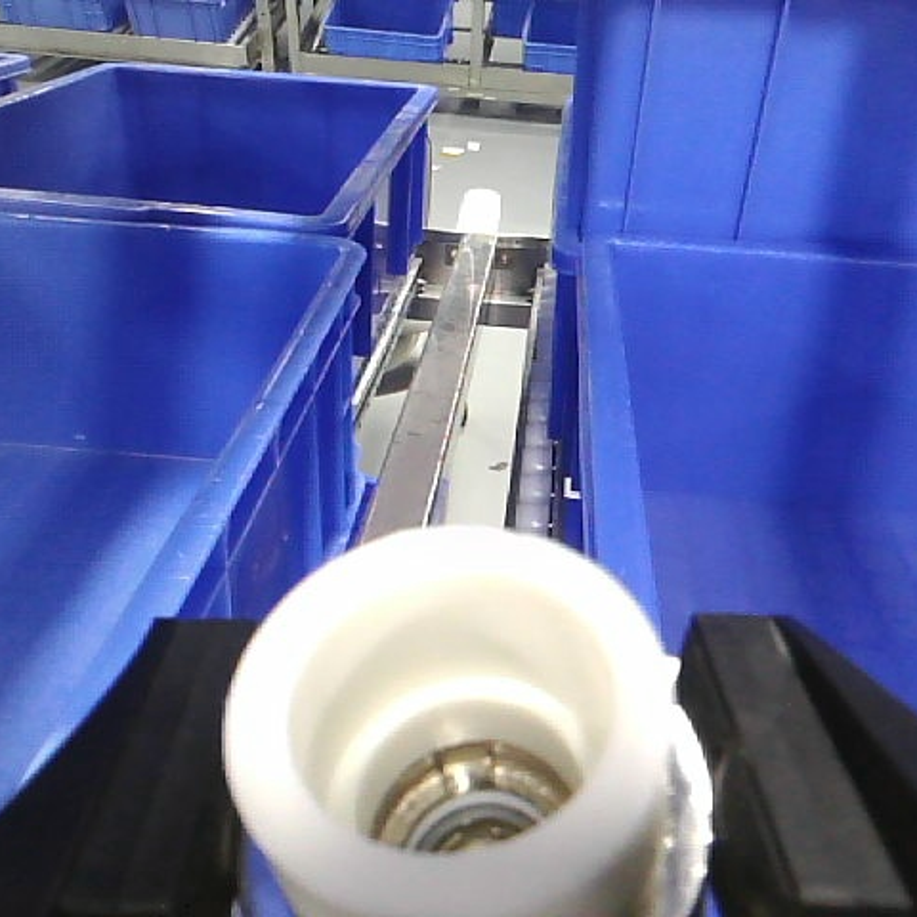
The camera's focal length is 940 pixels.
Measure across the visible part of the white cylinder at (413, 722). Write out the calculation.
Physical size: about 4.2 cm
Edge pixels: (226, 722), (671, 722)
Size in pixels = 671 - 226 = 445 px
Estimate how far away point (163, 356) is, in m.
0.589
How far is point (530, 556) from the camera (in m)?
0.106
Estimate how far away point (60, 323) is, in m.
0.583
